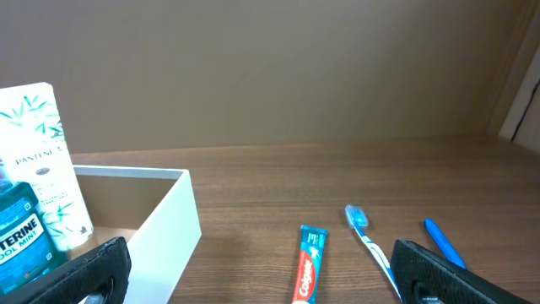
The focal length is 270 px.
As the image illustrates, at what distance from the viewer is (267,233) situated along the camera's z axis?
1.207 ft

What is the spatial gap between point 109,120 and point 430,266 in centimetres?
66.2

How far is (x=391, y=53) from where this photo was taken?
1.800 ft

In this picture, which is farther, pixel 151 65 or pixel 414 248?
pixel 151 65

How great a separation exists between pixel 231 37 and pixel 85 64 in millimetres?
298

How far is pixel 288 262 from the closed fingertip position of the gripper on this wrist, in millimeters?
250

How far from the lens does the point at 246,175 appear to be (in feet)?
1.674

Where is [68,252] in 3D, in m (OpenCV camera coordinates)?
(-0.232, 0.118, 0.316)

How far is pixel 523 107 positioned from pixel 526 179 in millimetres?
211

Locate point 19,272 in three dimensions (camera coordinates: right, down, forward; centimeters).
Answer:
(-23.1, 11.3, 25.4)

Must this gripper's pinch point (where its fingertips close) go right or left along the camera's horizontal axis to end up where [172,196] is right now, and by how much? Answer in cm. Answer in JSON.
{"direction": "left", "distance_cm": 9.9}

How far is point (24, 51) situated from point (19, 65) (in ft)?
0.107

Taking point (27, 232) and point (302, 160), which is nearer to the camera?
point (27, 232)

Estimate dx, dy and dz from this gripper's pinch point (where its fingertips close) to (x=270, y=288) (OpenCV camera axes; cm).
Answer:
(0.3, 11.3, 19.8)

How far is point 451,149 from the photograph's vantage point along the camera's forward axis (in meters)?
0.569

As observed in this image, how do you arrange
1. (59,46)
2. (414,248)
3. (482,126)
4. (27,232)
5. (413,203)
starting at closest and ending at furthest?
(414,248) < (27,232) < (413,203) < (59,46) < (482,126)

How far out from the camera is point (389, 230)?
36.3cm

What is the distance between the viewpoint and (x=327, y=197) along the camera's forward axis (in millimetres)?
436

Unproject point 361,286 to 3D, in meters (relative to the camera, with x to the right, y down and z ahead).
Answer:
(0.100, 0.144, 0.289)

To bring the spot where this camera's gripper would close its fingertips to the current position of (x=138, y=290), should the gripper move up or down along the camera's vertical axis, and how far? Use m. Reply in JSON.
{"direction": "down", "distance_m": 0.083}

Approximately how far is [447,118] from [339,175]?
0.325m

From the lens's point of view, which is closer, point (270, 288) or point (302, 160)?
point (270, 288)

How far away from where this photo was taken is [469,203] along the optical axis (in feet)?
1.338

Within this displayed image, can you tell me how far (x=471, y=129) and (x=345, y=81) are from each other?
1.081 feet

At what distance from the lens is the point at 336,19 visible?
517 millimetres

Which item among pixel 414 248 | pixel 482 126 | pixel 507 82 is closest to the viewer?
pixel 414 248

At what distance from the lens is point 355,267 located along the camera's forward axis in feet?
1.024
